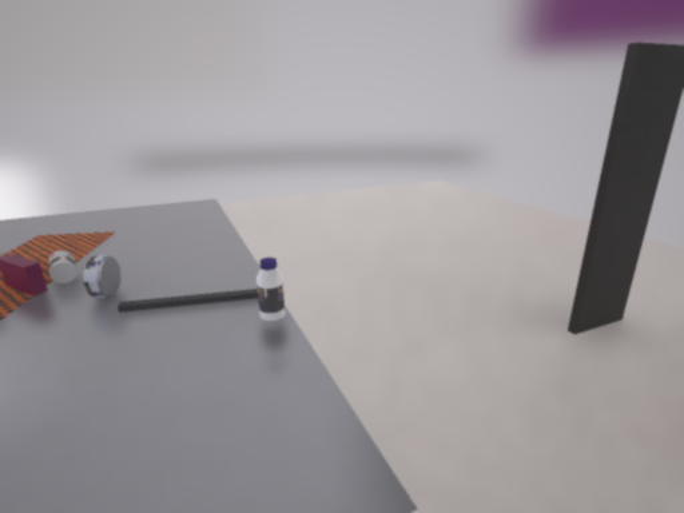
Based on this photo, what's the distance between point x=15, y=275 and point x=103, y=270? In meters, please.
approximately 0.216 meters
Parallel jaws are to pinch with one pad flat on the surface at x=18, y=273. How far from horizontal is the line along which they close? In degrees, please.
approximately 1°
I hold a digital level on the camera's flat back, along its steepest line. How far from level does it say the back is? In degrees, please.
approximately 69°
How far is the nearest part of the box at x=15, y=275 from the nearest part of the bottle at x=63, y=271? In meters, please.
approximately 0.020 meters
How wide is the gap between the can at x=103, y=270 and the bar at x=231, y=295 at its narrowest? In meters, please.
approximately 0.045 meters
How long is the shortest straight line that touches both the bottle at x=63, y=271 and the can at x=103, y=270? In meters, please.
approximately 0.090 meters
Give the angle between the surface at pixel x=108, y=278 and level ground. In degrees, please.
approximately 90°
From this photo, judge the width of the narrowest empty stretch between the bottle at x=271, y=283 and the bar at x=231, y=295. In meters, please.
approximately 0.051 meters
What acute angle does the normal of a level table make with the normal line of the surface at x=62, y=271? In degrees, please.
approximately 89°
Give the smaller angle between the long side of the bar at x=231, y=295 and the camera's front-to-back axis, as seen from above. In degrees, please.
approximately 78°
